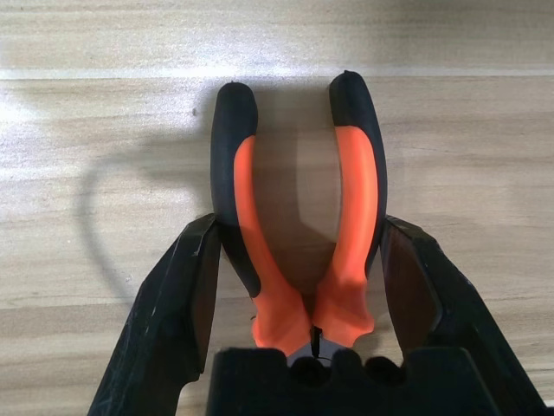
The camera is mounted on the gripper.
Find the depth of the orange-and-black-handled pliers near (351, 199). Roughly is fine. about 0.11 metres
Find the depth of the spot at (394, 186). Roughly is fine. about 0.12 metres
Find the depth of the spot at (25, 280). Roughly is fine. about 0.12 metres
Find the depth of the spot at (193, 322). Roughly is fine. about 0.08 metres
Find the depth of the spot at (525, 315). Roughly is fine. about 0.13 metres
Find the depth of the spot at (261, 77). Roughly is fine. about 0.11 metres
